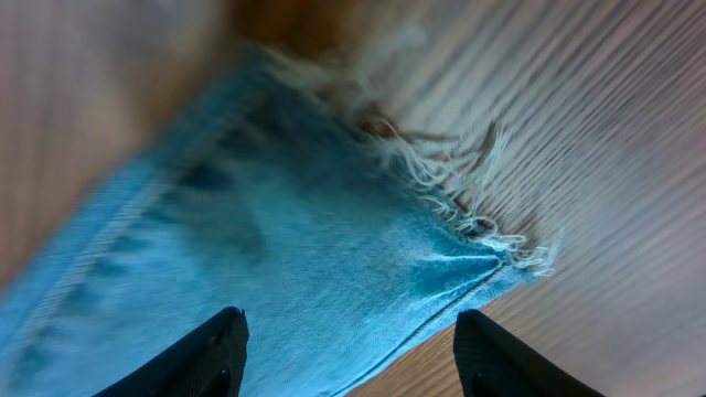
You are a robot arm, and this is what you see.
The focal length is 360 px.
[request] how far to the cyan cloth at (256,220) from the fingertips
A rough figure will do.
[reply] 0.04 metres.
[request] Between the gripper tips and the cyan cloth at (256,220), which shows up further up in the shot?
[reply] The cyan cloth at (256,220).
